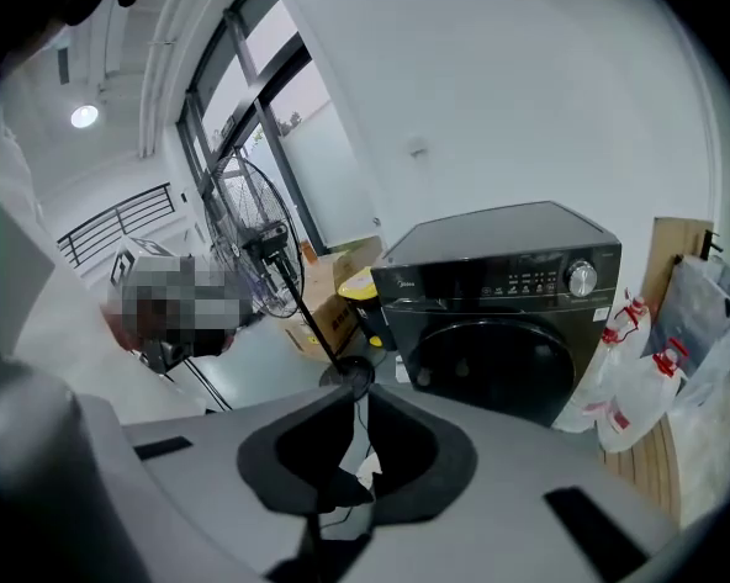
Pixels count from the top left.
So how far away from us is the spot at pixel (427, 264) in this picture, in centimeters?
40.0 centimeters or so.

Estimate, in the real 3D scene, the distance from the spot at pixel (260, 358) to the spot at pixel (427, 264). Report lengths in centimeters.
215.5 centimeters

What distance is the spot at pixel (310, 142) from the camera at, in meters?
I'd say 1.355 meters.

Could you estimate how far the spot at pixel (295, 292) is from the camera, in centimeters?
That's 92.7 centimeters.

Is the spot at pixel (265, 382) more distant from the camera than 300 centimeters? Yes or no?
no

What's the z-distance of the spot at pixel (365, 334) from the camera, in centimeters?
Approximately 148.2 centimeters.

